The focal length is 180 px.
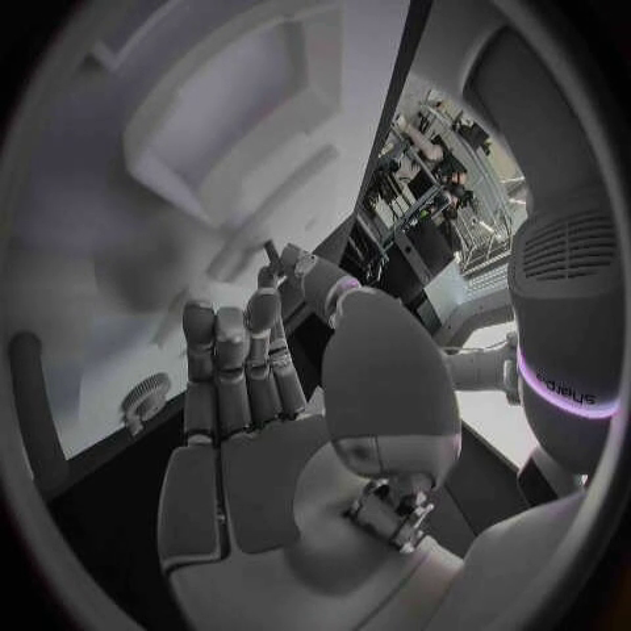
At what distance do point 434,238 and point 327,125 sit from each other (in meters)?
1.208

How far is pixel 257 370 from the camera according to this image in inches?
4.21

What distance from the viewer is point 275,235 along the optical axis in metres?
0.135

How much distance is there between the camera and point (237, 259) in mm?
121

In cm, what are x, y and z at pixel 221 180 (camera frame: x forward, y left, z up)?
(6.5, 4.0, 4.8)

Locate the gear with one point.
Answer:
[146,396]

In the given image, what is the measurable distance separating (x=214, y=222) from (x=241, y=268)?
55 mm

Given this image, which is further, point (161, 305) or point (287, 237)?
point (287, 237)

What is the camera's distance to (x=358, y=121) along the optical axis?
0.090 m

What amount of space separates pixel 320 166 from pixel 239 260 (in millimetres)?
78

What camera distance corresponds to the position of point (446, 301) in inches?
103.54

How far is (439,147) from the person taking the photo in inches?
52.04

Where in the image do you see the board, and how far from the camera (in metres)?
(158, 263), 0.068 metres

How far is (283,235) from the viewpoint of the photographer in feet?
0.476

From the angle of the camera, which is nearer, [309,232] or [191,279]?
[191,279]

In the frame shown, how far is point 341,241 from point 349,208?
14.3cm

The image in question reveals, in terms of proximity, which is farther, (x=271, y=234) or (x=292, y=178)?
(x=271, y=234)

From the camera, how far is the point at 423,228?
0.960 m

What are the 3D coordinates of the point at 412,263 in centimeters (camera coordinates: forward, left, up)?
(97.3, -63.0, 25.5)
